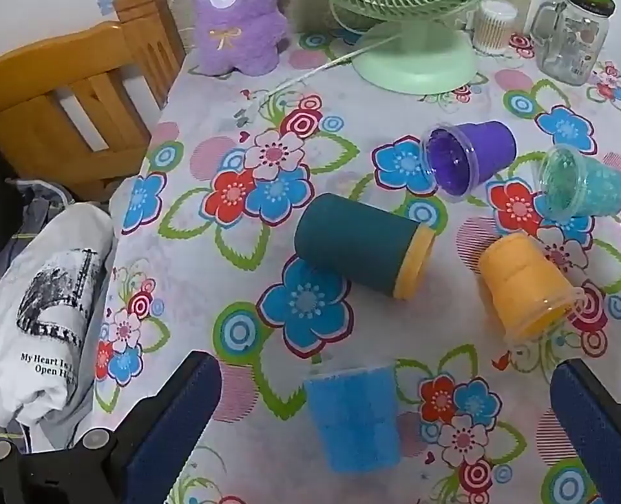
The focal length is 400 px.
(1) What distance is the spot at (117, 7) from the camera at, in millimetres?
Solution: 460 mm.
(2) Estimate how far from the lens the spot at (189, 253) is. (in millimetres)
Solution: 398 mm.
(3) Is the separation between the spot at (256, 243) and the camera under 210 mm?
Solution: Nope.
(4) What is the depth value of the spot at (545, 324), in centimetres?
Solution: 29.8 cm.
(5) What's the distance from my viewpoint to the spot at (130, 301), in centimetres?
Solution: 38.0 cm.
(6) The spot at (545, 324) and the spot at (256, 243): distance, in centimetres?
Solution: 28.2 cm.
